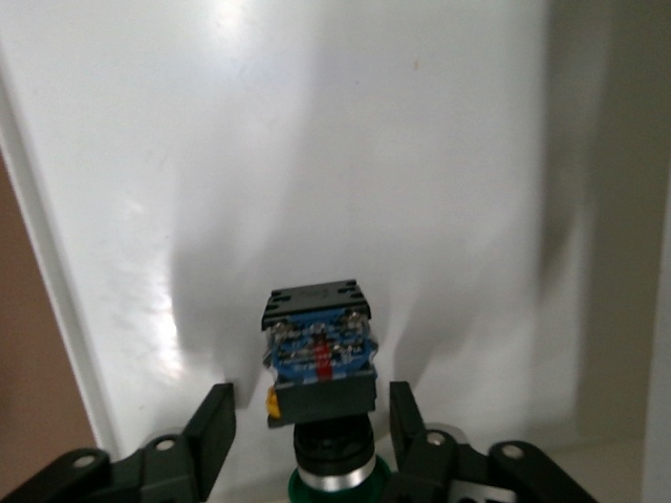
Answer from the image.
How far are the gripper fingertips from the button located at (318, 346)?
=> 48 mm, roughly.
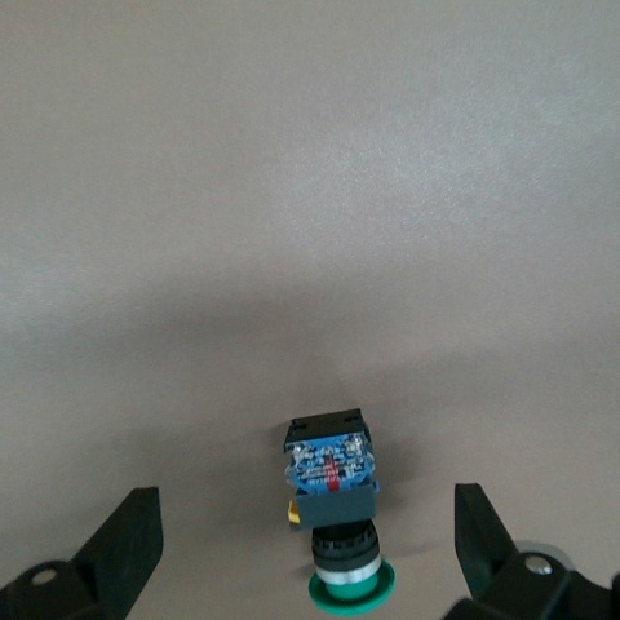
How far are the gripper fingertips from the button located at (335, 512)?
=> 41 mm, roughly.
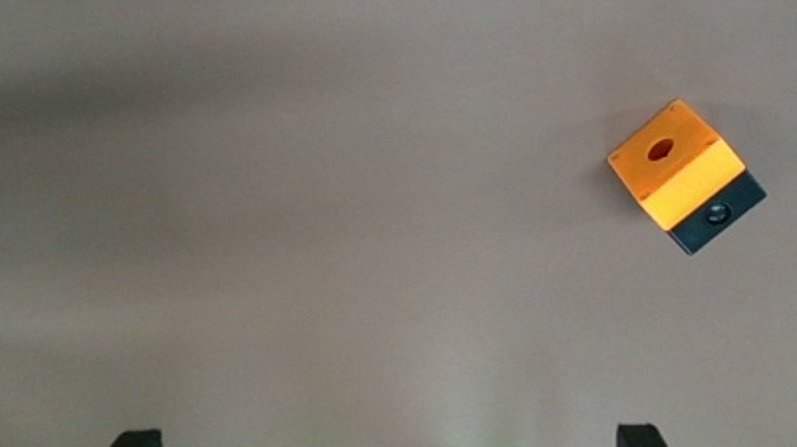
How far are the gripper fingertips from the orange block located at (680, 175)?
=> 407 mm, roughly.
